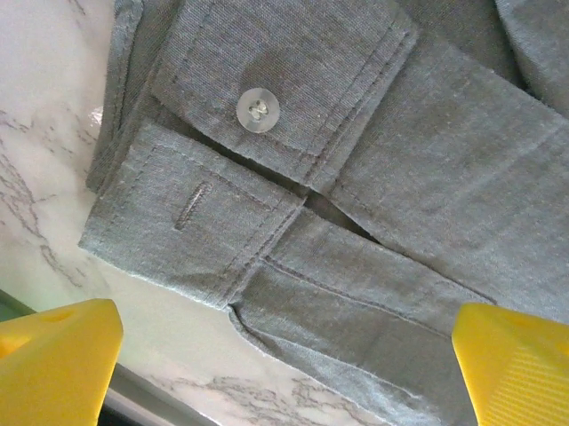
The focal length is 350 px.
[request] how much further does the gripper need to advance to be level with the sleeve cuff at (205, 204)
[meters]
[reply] 0.029 m forward.
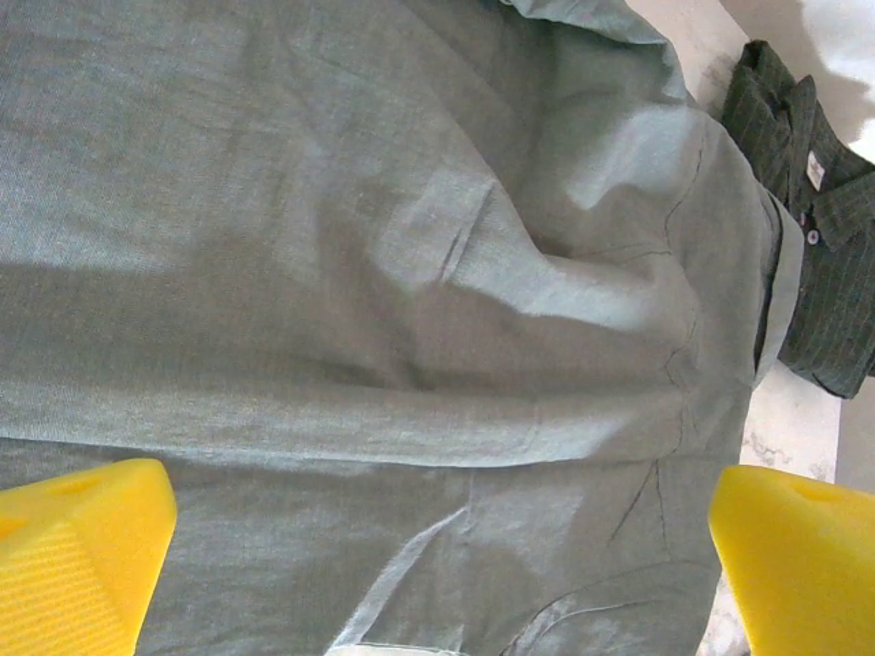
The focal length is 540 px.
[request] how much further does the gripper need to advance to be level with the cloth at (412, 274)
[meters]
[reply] 0.151 m forward.
